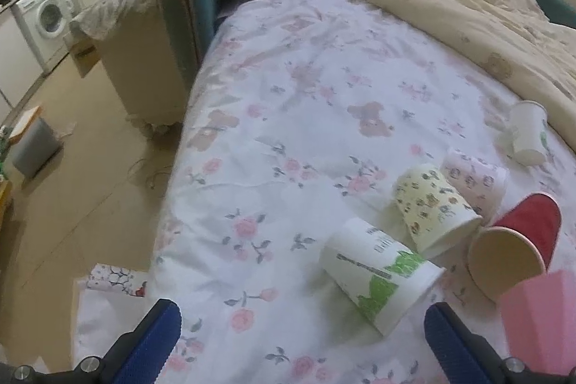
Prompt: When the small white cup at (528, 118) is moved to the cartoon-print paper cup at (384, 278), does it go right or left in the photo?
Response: left

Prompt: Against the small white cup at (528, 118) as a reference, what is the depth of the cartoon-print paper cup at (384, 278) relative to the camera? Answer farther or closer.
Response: closer

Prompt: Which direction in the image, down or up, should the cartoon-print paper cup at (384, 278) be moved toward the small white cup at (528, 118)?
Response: up

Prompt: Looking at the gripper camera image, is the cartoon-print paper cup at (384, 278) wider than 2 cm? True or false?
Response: true

